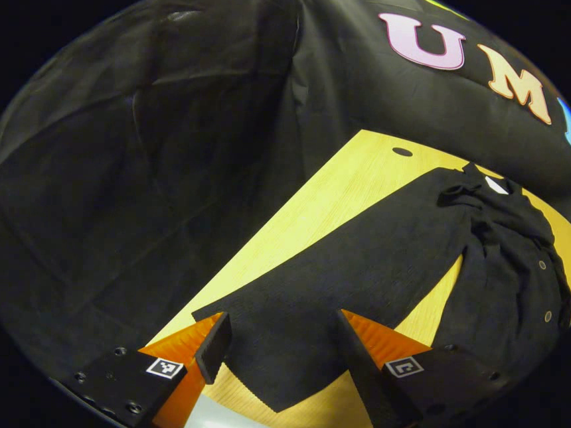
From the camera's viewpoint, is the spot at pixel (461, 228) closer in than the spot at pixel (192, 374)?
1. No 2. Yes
1. No
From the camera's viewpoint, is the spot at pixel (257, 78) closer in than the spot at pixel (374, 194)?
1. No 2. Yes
1. No
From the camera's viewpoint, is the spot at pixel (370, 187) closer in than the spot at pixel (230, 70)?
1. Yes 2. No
1. Yes
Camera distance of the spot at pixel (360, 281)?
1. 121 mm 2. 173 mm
2. 173 mm
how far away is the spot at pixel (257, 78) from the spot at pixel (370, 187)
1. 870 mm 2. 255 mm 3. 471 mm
3. 471 mm
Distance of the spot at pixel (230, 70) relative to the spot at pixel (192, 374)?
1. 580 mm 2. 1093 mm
1. 580 mm
